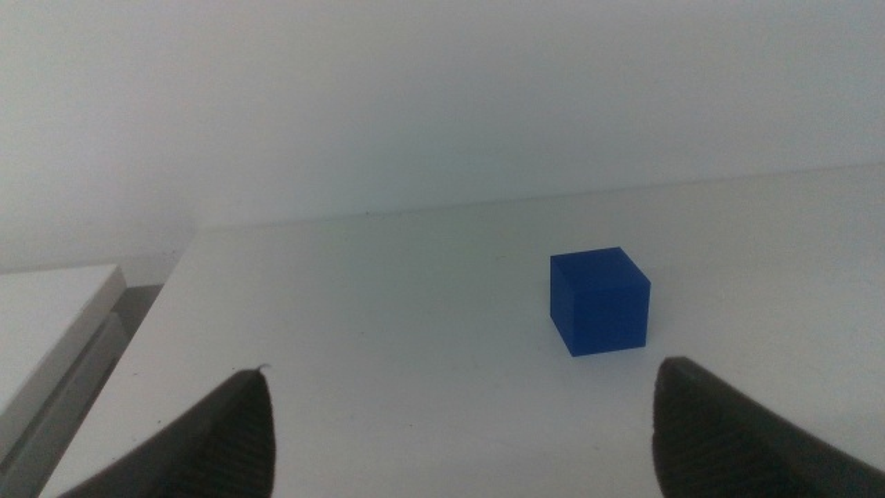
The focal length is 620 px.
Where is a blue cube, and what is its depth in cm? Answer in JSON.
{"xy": [600, 288], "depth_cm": 38.7}
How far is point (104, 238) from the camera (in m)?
0.63
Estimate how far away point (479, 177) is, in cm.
62.9
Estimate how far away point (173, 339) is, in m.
0.47
